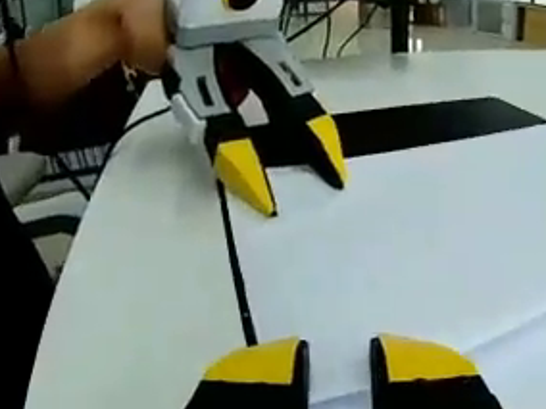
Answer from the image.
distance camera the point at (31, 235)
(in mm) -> About 422mm
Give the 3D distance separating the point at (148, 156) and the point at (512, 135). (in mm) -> About 318mm
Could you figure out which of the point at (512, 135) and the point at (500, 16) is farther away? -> The point at (500, 16)
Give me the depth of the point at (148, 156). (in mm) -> About 337mm
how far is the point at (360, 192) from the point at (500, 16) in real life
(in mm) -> About 6072mm
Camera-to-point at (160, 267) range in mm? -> About 202mm
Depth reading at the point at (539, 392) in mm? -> About 108mm
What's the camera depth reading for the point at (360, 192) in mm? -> About 246mm
